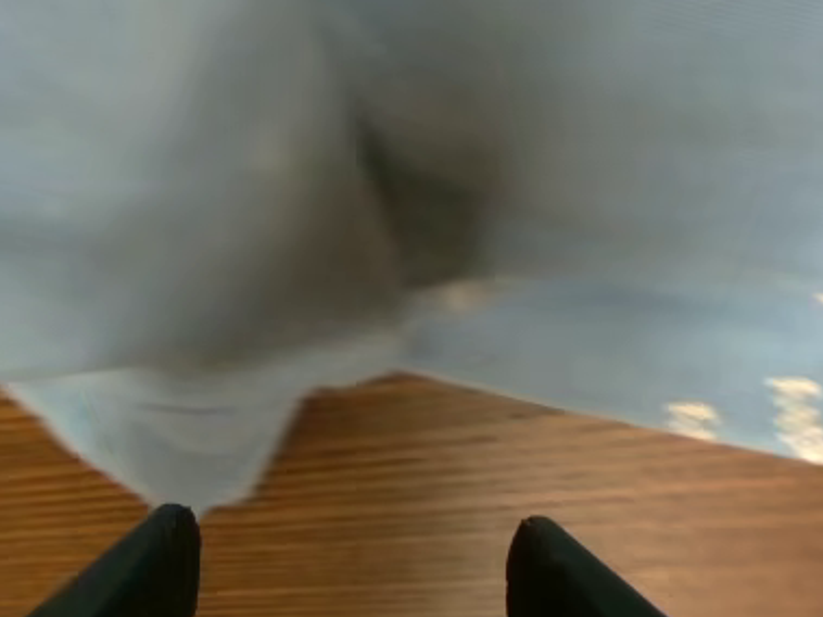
**Determine the left-right offset of the fabric near <600, 159> from the fingertips. Measure in m.**
It comes to 0.049 meters to the right.

**How far does the TCP still need to travel forward to reach the level of the fabric near <600, 159> in m?**
0.069 meters ahead.

